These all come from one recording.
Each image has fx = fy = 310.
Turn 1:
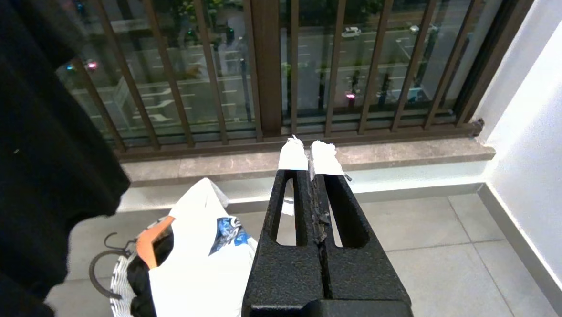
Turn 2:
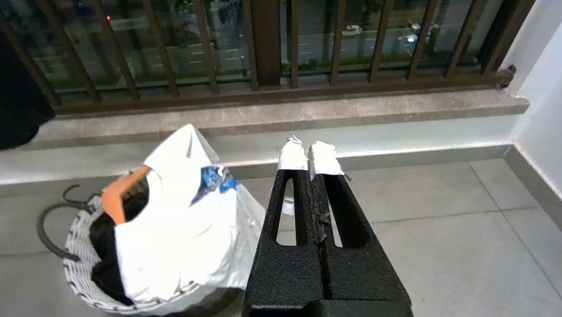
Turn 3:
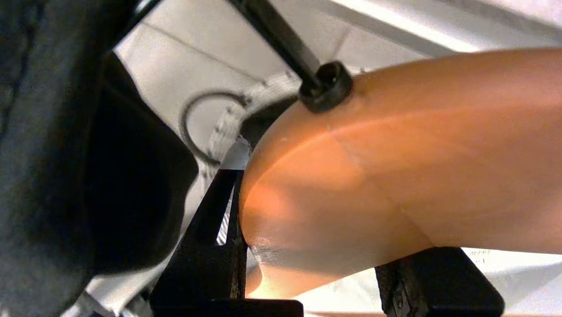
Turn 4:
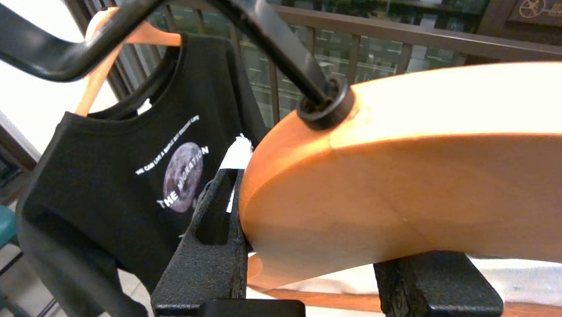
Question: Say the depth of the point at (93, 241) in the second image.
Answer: Around 0.692 metres

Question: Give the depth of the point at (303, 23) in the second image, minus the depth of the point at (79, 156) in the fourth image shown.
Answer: 0.503 metres

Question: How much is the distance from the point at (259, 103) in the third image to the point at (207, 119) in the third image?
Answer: Around 0.409 metres

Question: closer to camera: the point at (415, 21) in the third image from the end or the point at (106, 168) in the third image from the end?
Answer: The point at (415, 21) in the third image from the end

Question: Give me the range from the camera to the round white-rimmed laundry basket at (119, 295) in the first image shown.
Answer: Around 0.803 metres

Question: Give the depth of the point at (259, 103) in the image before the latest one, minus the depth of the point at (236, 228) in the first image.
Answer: -0.339 metres

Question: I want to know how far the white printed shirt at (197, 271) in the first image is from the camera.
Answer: Around 0.800 metres

